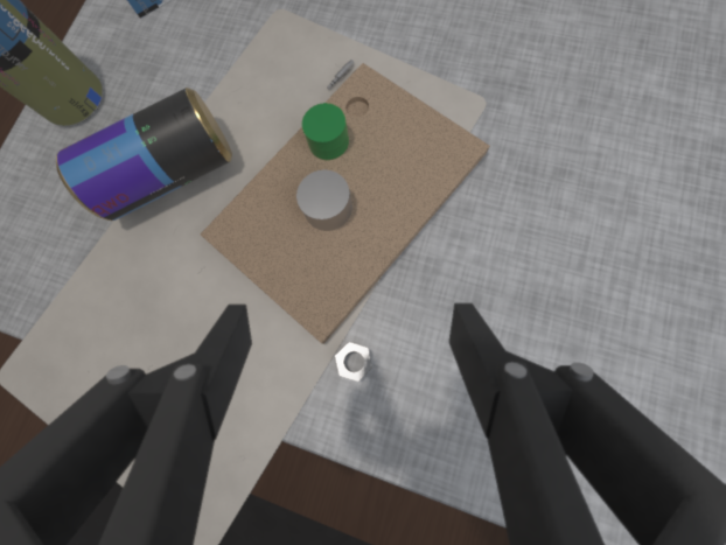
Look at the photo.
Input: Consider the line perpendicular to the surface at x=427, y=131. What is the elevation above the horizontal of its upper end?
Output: 90 deg
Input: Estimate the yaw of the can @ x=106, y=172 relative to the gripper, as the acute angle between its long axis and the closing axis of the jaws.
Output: 27 deg
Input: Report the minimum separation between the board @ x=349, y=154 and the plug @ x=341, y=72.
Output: 1.1 cm
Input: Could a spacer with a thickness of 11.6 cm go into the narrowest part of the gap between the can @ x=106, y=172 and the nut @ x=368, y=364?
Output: yes
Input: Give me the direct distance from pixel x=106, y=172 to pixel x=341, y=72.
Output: 22.2 cm
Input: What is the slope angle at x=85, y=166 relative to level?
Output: 17 deg
